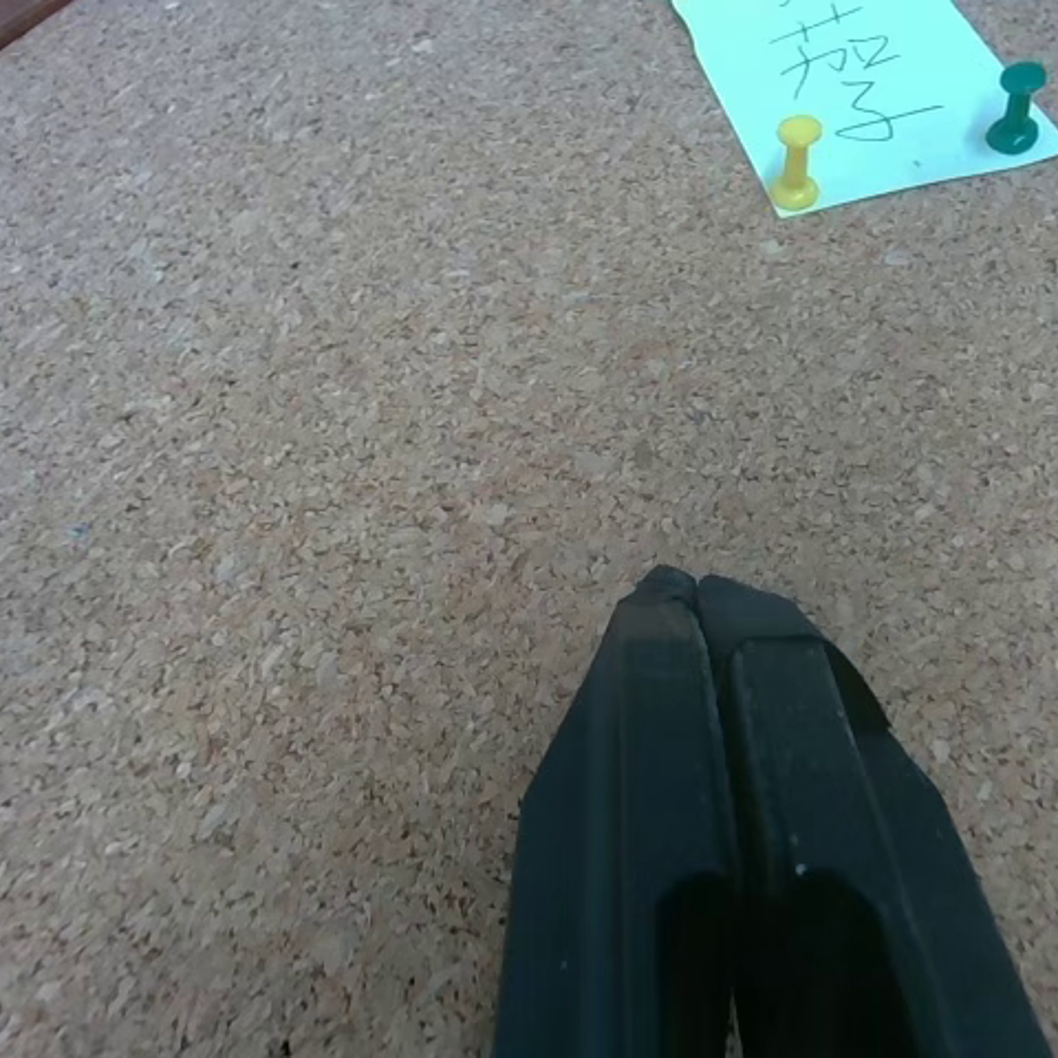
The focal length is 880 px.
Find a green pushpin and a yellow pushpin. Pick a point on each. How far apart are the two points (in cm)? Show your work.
Green pushpin: at (1012, 109), depth ~ 14.5 cm
Yellow pushpin: at (796, 166), depth ~ 14.0 cm
Difference in the image plane ~ 3.9 cm
Depth difference = 14.5 - 14.0 = 0.5 cm
Distance = sqrt(difference in the image plane**2 + depth difference**2) = sqrt(3.9**2 + 0.5**2) = 3.9 cm
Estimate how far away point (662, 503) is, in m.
0.118
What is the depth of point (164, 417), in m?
0.129
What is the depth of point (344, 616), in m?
0.112
